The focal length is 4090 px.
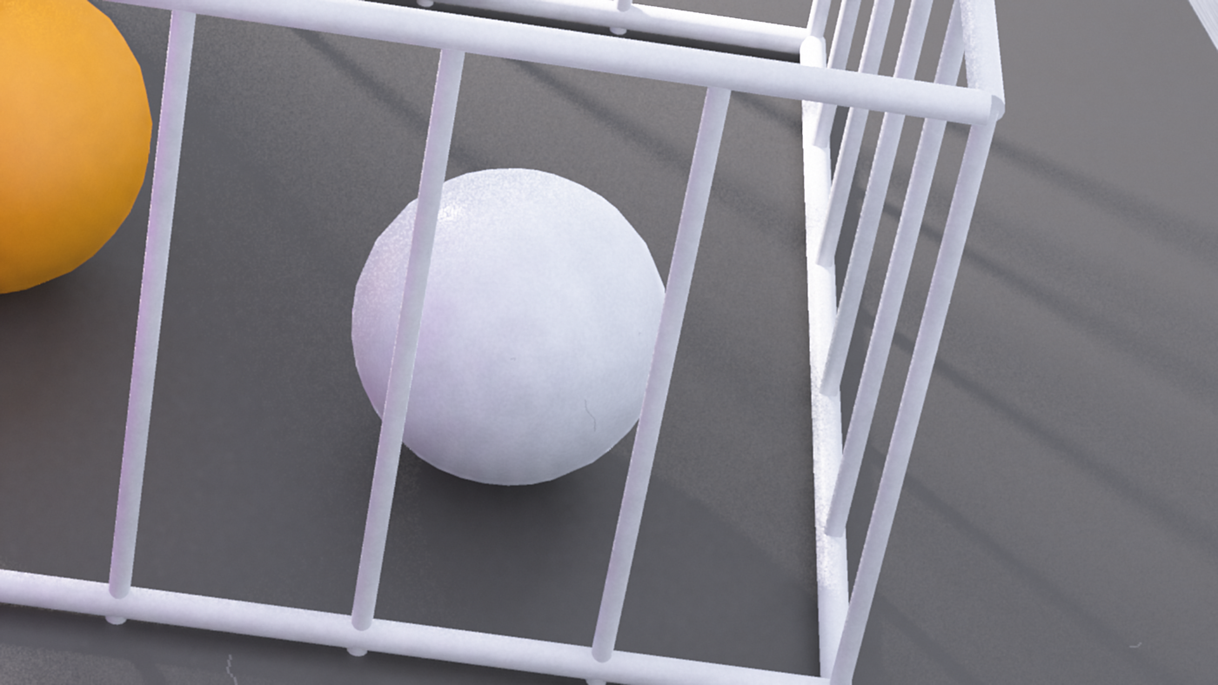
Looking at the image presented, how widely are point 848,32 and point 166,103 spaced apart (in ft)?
0.81

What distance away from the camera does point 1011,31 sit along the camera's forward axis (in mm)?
1004

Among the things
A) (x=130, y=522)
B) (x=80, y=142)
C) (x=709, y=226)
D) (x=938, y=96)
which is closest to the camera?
(x=938, y=96)

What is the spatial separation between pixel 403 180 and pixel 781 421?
109 mm

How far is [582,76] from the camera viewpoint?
958 mm

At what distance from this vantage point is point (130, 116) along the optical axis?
2.740 feet

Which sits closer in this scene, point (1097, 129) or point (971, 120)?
point (971, 120)

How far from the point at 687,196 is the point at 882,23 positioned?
0.504 ft

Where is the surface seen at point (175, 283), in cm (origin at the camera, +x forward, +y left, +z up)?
(86.9, 9.2, 1.2)

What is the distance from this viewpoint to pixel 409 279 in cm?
73.1

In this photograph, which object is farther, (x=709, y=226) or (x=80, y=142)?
(x=709, y=226)

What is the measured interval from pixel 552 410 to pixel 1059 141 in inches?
8.52

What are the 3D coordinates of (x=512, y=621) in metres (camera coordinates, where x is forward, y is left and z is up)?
(0.800, 0.019, -0.055)

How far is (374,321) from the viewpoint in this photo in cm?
80.5

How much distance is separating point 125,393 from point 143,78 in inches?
4.54

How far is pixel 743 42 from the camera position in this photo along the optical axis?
0.97 meters

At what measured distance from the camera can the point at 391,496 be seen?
762mm

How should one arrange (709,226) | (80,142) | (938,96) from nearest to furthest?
(938,96), (80,142), (709,226)

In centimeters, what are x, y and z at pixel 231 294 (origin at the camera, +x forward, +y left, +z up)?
(87.0, 8.0, 1.0)

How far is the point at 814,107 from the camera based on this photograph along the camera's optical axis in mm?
950

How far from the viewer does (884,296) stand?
79.0 cm

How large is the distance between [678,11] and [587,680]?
0.23 meters
